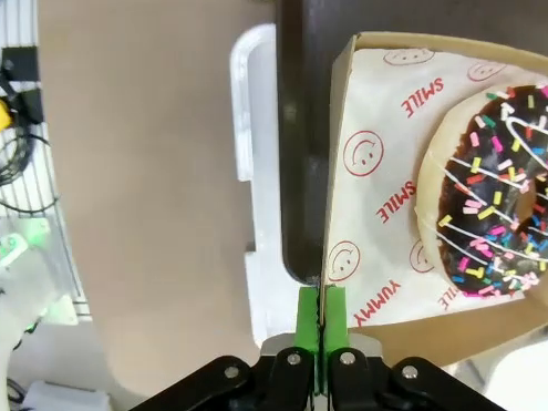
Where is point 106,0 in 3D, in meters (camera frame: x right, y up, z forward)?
(-0.207, 0.246, 0.413)

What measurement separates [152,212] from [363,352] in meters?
0.450

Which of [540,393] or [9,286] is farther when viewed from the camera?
[540,393]

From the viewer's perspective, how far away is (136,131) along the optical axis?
47.6 centimetres

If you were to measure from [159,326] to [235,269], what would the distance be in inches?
6.34

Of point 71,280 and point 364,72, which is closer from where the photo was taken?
point 364,72

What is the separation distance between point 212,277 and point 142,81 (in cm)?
28.1

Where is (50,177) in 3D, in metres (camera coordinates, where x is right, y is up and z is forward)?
(-0.401, 0.049, 0.640)

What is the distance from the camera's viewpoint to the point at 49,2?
0.407 m

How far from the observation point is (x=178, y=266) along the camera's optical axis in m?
0.549

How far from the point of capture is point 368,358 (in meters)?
0.104

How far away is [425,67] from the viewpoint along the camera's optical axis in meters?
0.159

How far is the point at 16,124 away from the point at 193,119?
36.7 cm

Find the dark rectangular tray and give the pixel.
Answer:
(313,60)

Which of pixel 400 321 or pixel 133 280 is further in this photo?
pixel 133 280

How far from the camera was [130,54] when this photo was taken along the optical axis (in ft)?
1.445

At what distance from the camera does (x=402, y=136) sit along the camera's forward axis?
16.7 cm

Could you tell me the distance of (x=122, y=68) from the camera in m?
0.446

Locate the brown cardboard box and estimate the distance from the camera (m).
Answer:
(386, 126), 0.165 m
